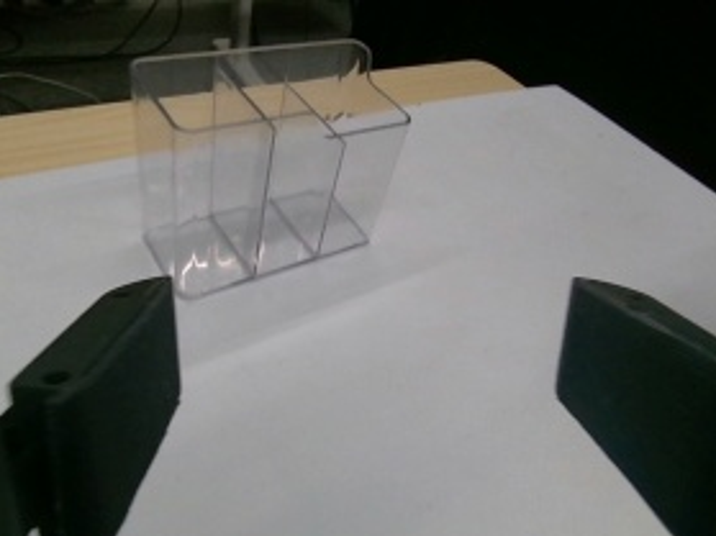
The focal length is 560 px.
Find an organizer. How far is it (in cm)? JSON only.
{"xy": [278, 121], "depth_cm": 23.9}
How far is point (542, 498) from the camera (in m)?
0.258
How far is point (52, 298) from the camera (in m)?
0.278
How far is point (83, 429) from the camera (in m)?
0.071
